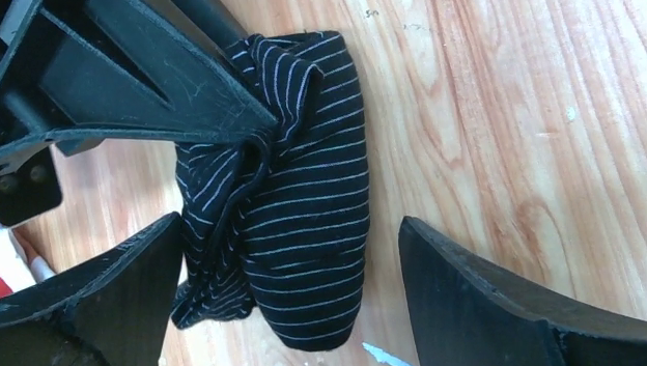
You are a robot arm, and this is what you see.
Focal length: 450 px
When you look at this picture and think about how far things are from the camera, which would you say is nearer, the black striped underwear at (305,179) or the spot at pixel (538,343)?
spot at pixel (538,343)
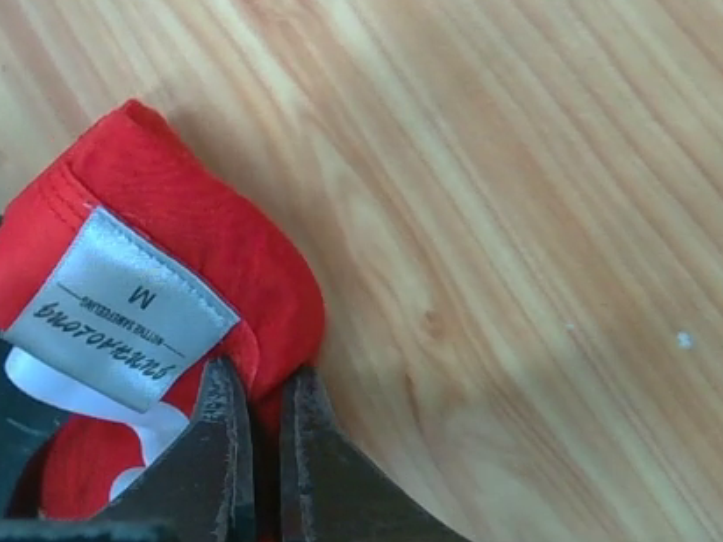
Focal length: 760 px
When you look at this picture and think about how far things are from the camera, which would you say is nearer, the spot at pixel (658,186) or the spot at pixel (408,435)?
spot at pixel (658,186)
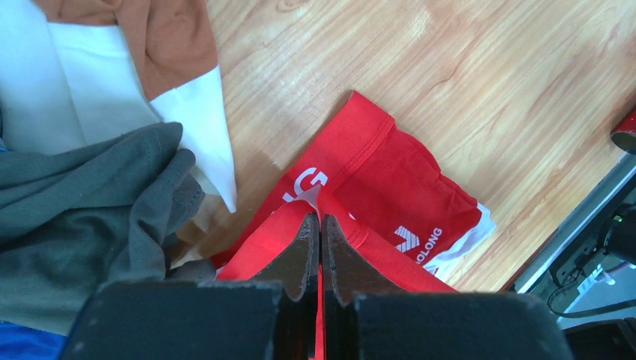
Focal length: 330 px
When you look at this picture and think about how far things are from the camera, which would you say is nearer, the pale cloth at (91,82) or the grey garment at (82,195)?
grey garment
